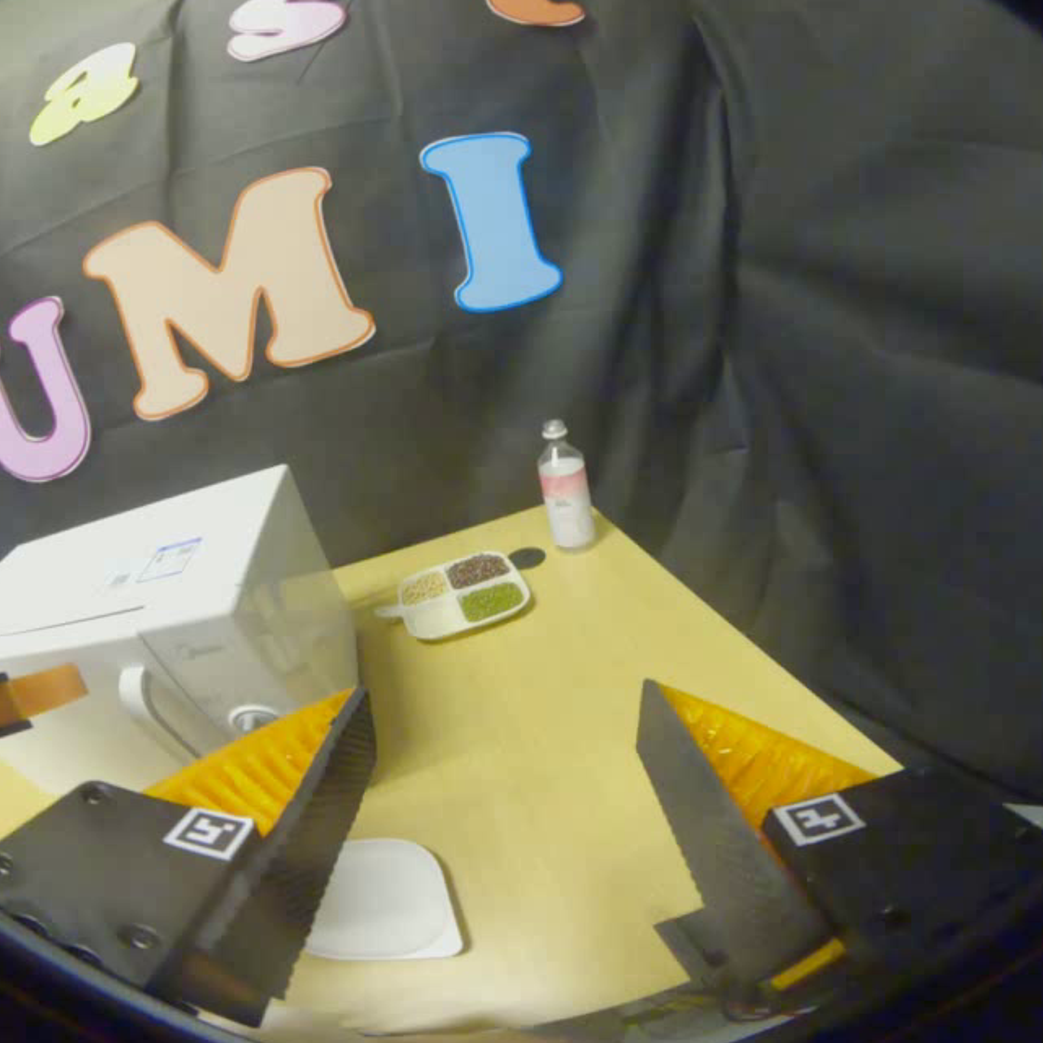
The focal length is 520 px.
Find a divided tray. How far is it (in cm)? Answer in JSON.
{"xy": [464, 594], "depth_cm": 65.7}
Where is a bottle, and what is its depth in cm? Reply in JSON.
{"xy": [565, 487], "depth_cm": 69.3}
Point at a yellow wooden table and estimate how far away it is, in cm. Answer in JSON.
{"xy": [560, 695], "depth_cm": 46.5}
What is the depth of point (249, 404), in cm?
68.7
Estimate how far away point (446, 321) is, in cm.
73.3
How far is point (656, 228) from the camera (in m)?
0.750
